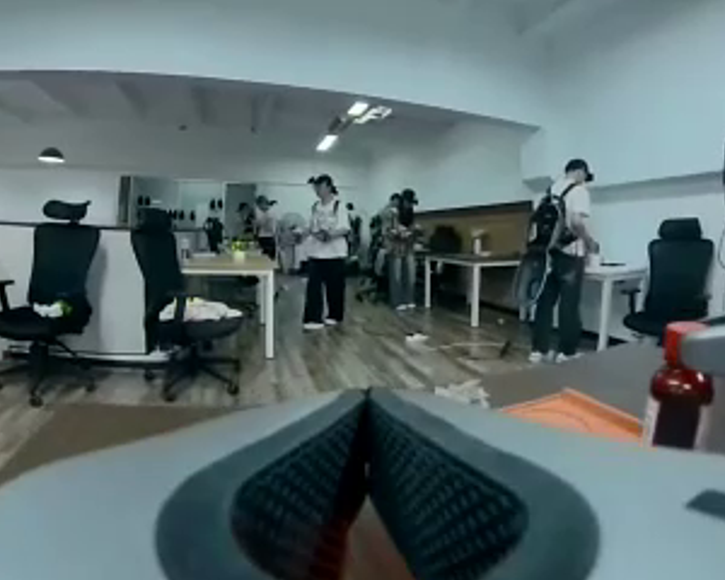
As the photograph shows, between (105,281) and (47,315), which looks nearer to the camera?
(47,315)

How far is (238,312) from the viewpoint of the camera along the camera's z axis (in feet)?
7.805

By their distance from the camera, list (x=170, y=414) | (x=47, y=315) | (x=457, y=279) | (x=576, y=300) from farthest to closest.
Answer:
(x=457, y=279) > (x=576, y=300) > (x=47, y=315) > (x=170, y=414)

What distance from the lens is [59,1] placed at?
1.746 m

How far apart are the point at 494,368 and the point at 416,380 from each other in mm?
671

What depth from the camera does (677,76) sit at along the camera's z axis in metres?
1.958

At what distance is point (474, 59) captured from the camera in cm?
288.7

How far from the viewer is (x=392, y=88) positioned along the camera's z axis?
106.98 inches

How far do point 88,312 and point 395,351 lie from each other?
235.8 centimetres

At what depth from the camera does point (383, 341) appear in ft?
11.485

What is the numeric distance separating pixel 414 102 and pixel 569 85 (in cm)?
167.7

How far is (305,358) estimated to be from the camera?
293.9 cm

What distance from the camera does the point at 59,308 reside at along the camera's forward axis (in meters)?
1.898

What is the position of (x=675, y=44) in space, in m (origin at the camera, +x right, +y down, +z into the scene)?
(2.470, -1.773, 1.883)

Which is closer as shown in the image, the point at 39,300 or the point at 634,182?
the point at 39,300

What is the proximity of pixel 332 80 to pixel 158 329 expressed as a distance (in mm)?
2196

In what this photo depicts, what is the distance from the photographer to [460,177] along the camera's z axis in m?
5.047

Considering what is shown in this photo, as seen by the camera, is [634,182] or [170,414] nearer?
[170,414]

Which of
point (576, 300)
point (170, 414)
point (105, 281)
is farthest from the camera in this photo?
point (576, 300)

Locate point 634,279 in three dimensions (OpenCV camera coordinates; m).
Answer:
(2.273, -0.007, 2.674)

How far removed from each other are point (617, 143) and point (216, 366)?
374.8 cm

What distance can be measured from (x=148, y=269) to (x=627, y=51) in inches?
159.25

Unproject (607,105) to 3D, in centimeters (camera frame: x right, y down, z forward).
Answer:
(222.0, -156.4, 261.0)
